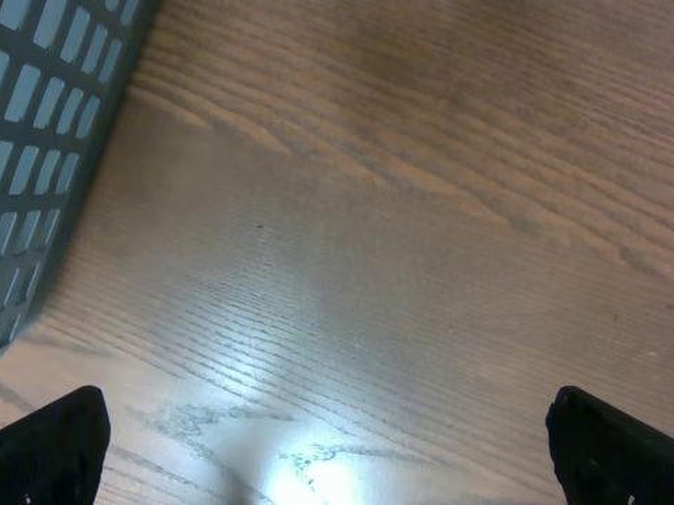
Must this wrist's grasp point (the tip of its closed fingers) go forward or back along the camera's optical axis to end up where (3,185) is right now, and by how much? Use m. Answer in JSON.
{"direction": "forward", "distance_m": 0.118}

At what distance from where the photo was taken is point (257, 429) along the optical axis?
1.111 ft

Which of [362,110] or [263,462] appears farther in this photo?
[263,462]

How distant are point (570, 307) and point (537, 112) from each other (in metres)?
0.14

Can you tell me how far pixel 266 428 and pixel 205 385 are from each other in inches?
2.19

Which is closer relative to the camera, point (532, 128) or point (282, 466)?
point (532, 128)

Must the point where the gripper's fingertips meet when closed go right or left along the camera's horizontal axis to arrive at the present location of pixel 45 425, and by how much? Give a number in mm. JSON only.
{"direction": "left", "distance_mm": 45}

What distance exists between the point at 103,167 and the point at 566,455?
33.2 cm

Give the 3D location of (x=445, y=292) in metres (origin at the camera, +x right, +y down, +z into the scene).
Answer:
(0.077, 0.029, 0.329)

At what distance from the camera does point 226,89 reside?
31.7cm

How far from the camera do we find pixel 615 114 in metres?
0.32

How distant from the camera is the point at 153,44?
31.5cm

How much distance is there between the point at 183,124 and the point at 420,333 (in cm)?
22.6

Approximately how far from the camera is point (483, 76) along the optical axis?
0.32m

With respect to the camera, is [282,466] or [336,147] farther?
[282,466]

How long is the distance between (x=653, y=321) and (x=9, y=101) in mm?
409

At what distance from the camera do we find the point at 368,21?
1.028 ft

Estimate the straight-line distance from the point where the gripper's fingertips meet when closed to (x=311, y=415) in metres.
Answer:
0.26

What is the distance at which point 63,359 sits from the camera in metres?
0.34

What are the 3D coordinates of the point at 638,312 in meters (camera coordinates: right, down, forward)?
(0.214, 0.042, 0.329)

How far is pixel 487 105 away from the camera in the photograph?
31.7 centimetres

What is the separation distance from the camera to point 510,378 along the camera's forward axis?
33.3cm

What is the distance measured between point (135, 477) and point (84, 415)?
31.1cm

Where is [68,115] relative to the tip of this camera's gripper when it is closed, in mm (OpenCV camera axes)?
(-144, -109, 150)

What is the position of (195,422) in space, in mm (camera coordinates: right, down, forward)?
(-106, 128, 339)
